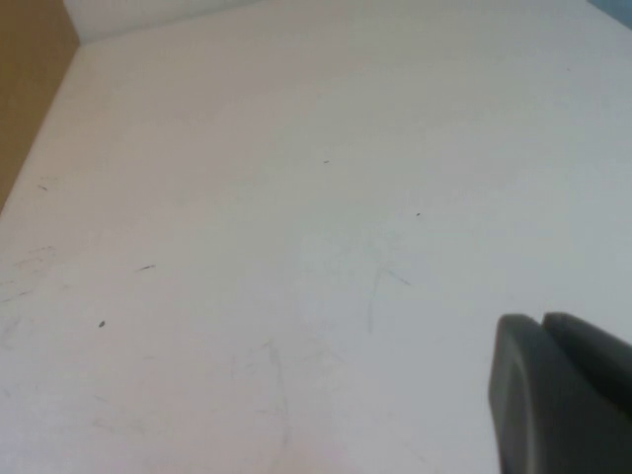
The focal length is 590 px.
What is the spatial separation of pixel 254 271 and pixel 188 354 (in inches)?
2.56

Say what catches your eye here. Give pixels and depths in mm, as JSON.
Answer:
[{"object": "white table", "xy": [296, 198], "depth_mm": 398}]

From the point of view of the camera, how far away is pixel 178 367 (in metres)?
0.306

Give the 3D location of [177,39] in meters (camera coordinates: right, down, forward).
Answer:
(-0.146, -0.228, 0.671)

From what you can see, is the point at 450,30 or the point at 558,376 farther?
the point at 450,30

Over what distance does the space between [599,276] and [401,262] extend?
9.9 cm

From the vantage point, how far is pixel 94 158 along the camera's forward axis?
496 millimetres

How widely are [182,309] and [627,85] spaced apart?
34.4 cm

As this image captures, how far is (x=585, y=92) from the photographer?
429 millimetres

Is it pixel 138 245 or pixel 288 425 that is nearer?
pixel 288 425

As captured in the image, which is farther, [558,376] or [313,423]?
[313,423]

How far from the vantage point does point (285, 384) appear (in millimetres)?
285

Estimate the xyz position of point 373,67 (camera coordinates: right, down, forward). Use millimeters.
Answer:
(58, -155, 525)

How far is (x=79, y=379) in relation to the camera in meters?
0.313

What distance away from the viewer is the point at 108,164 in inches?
19.05

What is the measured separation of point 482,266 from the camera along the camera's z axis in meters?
0.319

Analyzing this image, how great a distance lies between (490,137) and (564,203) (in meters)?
0.085

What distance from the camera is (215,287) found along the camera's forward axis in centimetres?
34.7
